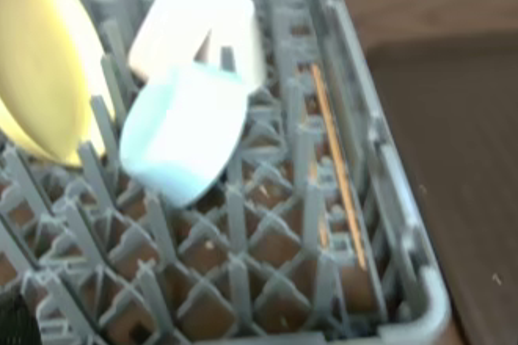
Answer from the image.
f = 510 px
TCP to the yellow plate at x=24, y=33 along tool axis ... 0.34 m.
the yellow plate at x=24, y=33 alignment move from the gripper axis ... Left by 0.20 m, then down by 0.03 m.
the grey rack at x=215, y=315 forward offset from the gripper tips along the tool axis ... 0.20 m.
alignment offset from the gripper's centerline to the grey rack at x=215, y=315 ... Left by 0.04 m, then down by 0.20 m.
